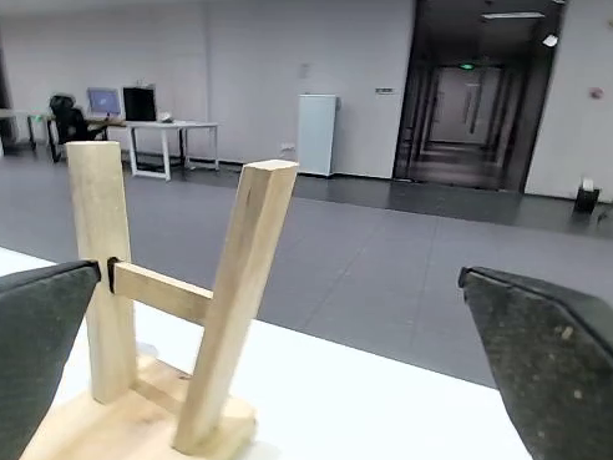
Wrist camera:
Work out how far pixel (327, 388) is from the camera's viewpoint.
about 37.3 cm

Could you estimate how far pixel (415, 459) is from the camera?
about 30.6 cm

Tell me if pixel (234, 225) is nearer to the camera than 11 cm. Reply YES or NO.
NO

